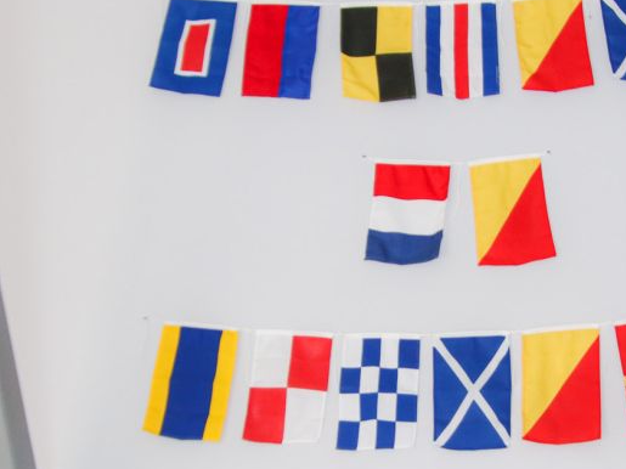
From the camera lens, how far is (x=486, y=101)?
137 inches

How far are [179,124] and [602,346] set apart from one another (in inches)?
53.9

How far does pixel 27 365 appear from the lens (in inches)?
136

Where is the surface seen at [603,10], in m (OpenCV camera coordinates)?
(0.83, -0.64, 3.46)

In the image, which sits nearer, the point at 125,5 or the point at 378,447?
the point at 378,447

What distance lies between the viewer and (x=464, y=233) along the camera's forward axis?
3.36m

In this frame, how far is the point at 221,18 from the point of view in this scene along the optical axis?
3651mm

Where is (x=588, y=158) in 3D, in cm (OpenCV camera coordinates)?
(77, -21, 336)

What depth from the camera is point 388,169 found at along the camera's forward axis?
11.2ft

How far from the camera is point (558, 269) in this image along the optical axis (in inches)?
129

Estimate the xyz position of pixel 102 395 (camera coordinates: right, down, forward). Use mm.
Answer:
(-567, 442, 3393)

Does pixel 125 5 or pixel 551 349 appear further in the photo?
pixel 125 5

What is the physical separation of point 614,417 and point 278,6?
1.53 metres

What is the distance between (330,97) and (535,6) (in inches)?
25.3

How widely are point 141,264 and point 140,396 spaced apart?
377mm

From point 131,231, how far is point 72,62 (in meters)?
0.55

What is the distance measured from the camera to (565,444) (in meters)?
3.10

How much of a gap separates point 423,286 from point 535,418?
0.49m

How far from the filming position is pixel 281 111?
141 inches

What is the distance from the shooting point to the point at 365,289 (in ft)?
11.0
